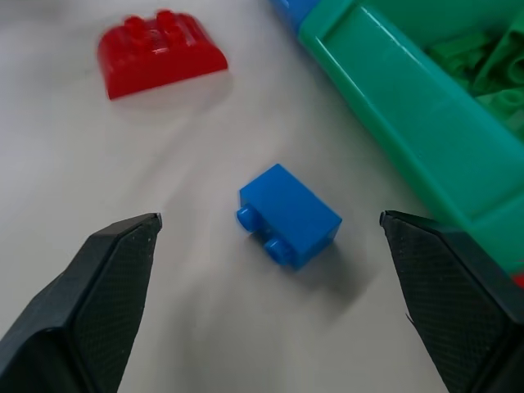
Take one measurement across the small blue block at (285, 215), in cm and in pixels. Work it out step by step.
True size ≈ 2.5 cm
Endpoints: (262, 239), (310, 191)
Size in the image = sqrt((310 - 262)^2 + (239 - 191)^2) = 68 px
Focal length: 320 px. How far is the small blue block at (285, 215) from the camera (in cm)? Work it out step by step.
Distance = focal length * true size / size in the image = 320 * 2.5 / 68 = 11.8 cm
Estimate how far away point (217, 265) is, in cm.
11.5
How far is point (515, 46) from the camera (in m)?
0.147
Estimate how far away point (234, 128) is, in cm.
15.1
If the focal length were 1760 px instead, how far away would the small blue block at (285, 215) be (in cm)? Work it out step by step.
Distance = focal length * true size / size in the image = 1760 * 2.5 / 68 = 64.7 cm
